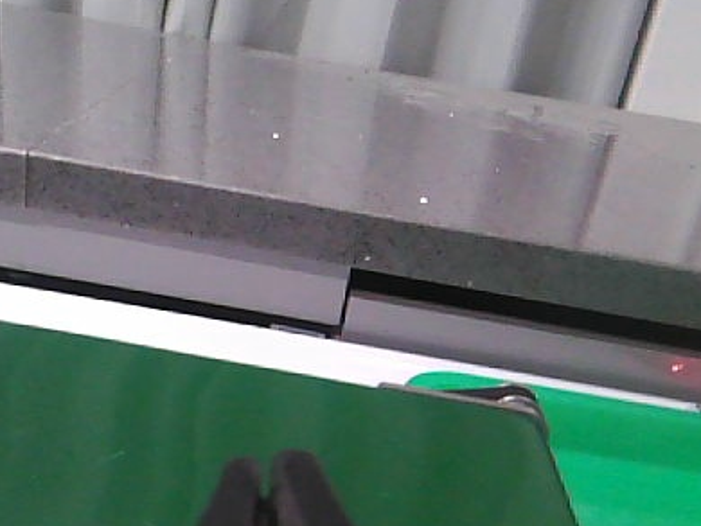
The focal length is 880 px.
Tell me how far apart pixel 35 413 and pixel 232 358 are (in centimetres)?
22.6

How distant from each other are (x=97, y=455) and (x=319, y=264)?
11.44 inches

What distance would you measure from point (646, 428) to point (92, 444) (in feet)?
1.092

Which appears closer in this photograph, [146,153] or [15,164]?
[15,164]

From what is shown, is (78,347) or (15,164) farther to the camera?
(15,164)

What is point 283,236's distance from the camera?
0.584m

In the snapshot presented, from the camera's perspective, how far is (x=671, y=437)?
0.529 metres

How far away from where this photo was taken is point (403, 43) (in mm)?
1165

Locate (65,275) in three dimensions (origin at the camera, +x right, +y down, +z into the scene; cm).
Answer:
(-19.7, 0.9, 59.9)

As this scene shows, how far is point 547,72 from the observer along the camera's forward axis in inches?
47.01

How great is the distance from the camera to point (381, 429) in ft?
1.253

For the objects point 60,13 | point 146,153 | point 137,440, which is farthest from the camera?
point 60,13

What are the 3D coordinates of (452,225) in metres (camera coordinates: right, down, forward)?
(0.066, -0.025, 0.589)

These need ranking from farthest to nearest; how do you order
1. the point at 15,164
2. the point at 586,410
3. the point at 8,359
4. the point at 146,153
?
the point at 146,153, the point at 15,164, the point at 586,410, the point at 8,359

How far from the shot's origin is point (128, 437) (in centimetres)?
34.0

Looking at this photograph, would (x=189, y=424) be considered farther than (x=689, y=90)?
No

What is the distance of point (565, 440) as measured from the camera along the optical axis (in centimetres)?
52.6

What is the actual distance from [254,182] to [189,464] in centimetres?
29.7

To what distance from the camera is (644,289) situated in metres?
0.592

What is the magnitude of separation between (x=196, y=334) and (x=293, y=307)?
72 mm

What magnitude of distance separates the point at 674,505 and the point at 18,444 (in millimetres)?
353

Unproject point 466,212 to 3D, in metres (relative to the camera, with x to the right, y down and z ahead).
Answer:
(0.079, -0.035, 0.622)

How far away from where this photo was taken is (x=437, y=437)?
38.4 centimetres
